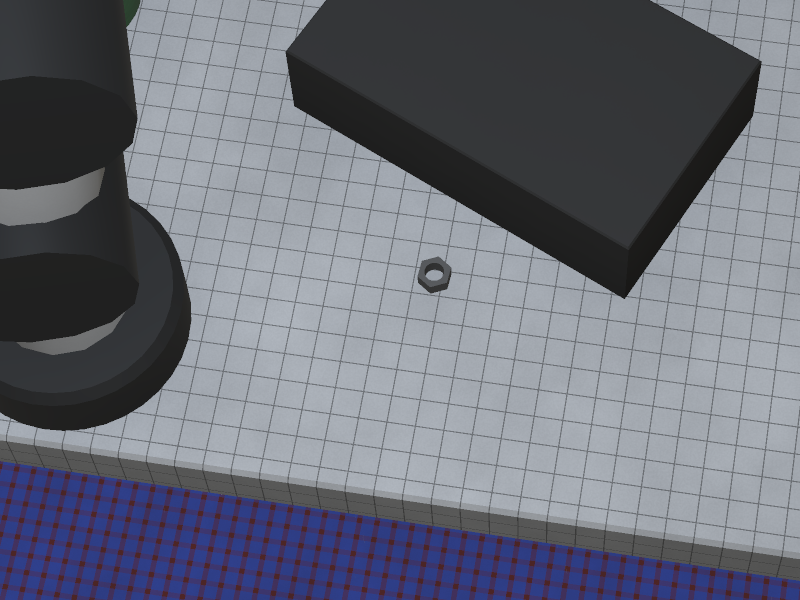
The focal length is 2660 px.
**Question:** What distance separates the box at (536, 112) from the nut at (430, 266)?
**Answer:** Roughly 8.0 centimeters.

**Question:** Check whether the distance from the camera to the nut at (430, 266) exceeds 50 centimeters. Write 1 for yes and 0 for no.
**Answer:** 1

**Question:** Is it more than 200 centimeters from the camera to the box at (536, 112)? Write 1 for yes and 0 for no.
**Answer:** 0

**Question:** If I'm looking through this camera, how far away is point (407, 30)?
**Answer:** It's 112.2 centimeters away.

